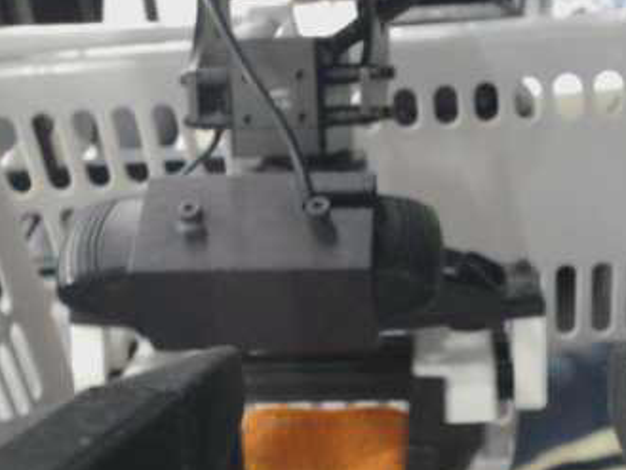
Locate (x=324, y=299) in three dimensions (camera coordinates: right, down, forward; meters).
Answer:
(0.003, 0.016, 0.305)

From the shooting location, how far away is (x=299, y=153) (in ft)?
1.088

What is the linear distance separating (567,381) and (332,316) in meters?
0.163

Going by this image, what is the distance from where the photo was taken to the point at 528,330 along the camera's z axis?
355 millimetres

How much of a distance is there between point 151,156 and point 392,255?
0.181m

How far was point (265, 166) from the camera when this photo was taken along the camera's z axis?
34.0 cm

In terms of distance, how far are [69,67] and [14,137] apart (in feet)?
0.121

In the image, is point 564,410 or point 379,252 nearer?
point 379,252

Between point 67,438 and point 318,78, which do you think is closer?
point 67,438

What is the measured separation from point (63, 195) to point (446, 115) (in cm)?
14.8

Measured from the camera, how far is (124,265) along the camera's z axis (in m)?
0.308

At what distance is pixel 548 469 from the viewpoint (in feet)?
1.285

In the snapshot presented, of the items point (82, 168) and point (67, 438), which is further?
point (82, 168)

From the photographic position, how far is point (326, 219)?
310 millimetres

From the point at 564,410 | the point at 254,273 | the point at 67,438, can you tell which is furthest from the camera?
the point at 564,410

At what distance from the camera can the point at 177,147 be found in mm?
473

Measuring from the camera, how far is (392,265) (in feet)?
1.023

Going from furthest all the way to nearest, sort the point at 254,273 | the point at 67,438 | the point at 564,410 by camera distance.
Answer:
the point at 564,410 → the point at 254,273 → the point at 67,438

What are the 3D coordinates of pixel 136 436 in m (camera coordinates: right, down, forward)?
(-0.016, 0.019, 0.116)

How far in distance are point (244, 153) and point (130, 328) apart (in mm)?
59

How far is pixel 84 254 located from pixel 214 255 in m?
0.035

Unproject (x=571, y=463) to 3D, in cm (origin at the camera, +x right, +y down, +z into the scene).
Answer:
(8.4, 7.4, 39.3)

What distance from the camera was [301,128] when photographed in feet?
1.117
